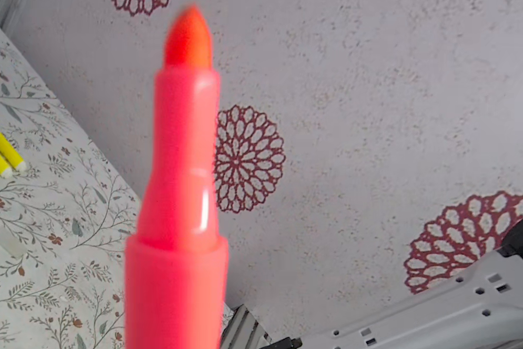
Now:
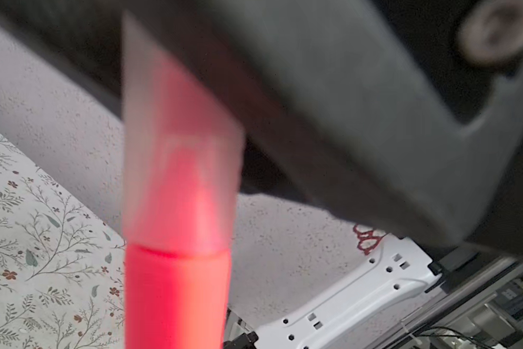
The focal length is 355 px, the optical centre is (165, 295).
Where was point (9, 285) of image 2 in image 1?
[54, 249]
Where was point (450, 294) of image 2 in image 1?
[495, 348]
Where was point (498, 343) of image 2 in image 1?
out of view
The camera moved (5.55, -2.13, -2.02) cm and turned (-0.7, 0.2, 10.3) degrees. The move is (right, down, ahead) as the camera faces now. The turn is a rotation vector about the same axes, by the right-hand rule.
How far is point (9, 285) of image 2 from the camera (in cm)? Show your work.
In image 1: (54, 249)
Lens distortion: small
Corrected for the turn = (54, 249) rotated by (0.7, -0.2, -10.3) degrees = (46, 265)
Parallax in x = 46 − 9 = 37 px
Pixels from centre = 46 − 165 = -119 px
Depth = (focal length × move right − pixels from centre × move ahead) ÷ parallax = (355 × 5.55 − (-119) × (-2.02)) ÷ 37 = (1970.25 − 240.38) ÷ 37 = 1729.87 ÷ 37 = 46.8 cm
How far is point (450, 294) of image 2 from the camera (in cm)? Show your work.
In image 1: (495, 348)
Lens distortion: small
Corrected for the turn = (495, 348) rotated by (0.7, -0.2, -10.3) degrees = (496, 284)
Parallax in x = 496 − 450 = 46 px
Pixels from centre = 496 − 165 = 331 px
Depth = (focal length × move right − pixels from centre × move ahead) ÷ parallax = (355 × 5.55 − 331 × (-2.02)) ÷ 46 = (1970.25 − (-668.62)) ÷ 46 = 2638.87 ÷ 46 = 57.4 cm
